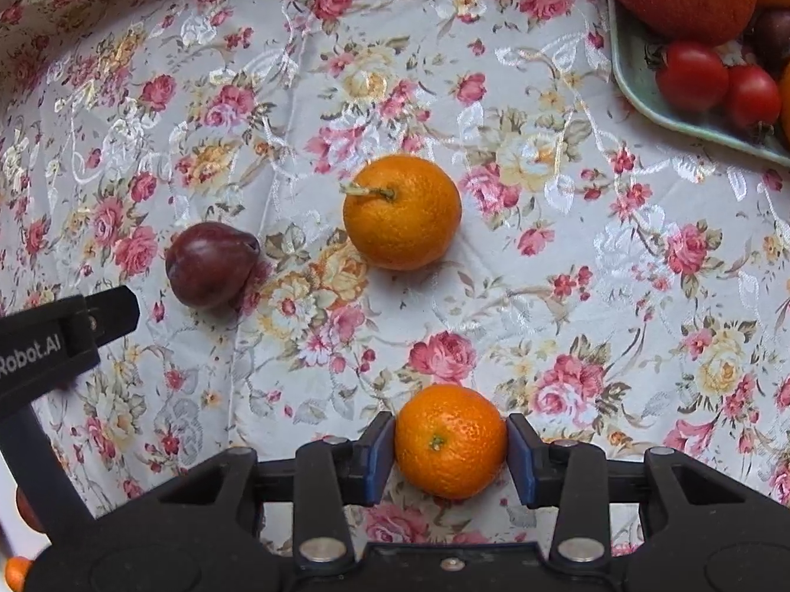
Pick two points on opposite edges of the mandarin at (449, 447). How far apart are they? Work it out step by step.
Real size ≈ 3.5 cm
Opposite edges: (447, 500), (453, 385)
Apparent size = √((453 - 447)² + (500 - 385)²) = 115 px
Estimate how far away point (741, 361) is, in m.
0.170
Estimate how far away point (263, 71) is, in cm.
17.5
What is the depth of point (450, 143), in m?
0.174
